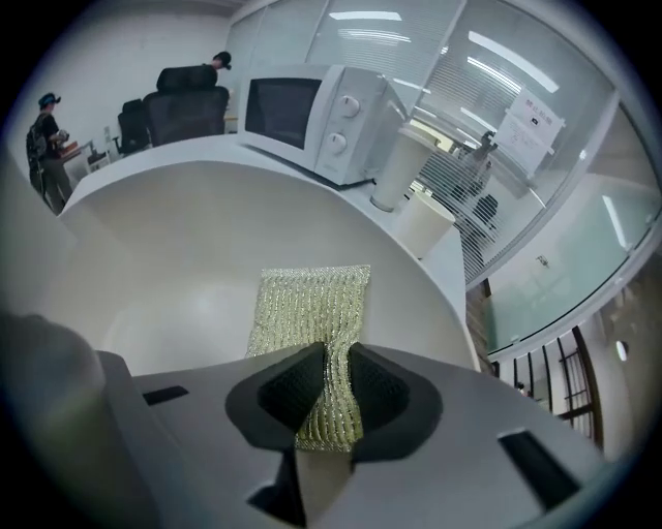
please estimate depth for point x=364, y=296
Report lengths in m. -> 0.118 metres
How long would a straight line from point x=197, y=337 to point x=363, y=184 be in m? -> 0.493 metres
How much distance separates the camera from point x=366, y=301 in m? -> 0.117 metres
